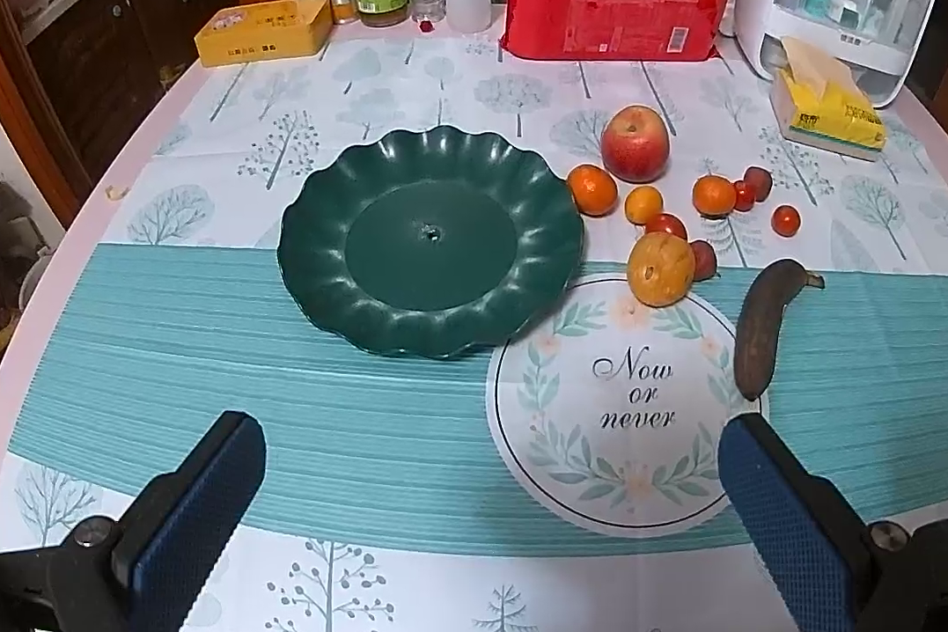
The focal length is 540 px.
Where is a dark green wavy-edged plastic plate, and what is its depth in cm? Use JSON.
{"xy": [437, 241], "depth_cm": 43.8}
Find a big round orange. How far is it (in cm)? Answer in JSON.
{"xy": [593, 189], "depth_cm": 43.9}
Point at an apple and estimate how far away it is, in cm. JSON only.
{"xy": [637, 137], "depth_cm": 46.2}
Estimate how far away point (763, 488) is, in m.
0.09
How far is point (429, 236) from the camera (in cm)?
44.3
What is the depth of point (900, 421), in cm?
32.9
